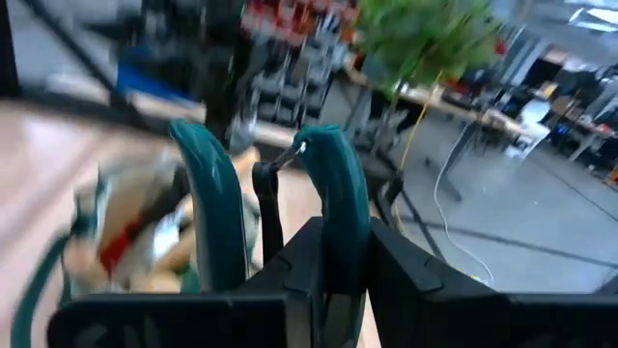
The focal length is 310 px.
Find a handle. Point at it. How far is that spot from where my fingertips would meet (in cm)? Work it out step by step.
Where the fingertips would meet: pixel (340, 228), depth ≈ 10.9 cm
Handle: pixel (329, 159), depth ≈ 8.8 cm
Forward = object depth - fingertip depth = 8.8 - 10.9 = -2.1 cm
Right of the fingertips ≈ -0.5 cm
Down from the fingertips ≈ -2.3 cm
Distance = √(forward² + right² + down²) = √((-2.1)² + (-0.5)² + (-2.3)²) = 3.2 cm
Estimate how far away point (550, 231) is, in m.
3.045
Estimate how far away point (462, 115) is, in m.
2.463
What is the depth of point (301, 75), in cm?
217.3
